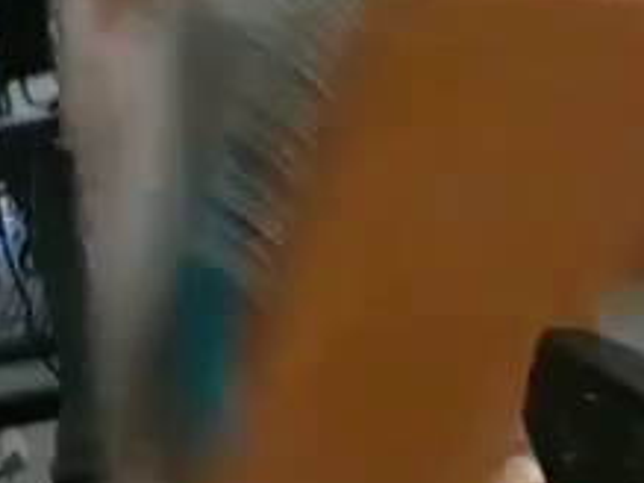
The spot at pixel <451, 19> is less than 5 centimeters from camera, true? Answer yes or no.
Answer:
No.
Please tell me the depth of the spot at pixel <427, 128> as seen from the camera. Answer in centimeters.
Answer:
Approximately 11.3 centimeters.
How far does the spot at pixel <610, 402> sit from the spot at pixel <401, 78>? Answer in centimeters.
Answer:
Approximately 3.9 centimeters.
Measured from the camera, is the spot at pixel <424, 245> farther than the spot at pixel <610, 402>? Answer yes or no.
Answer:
Yes.
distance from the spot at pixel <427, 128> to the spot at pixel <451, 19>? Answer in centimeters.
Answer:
Approximately 1.3 centimeters.
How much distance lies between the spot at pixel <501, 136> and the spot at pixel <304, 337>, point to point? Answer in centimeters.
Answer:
Approximately 3.4 centimeters.
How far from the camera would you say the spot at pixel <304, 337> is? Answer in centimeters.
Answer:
Approximately 12.5 centimeters.
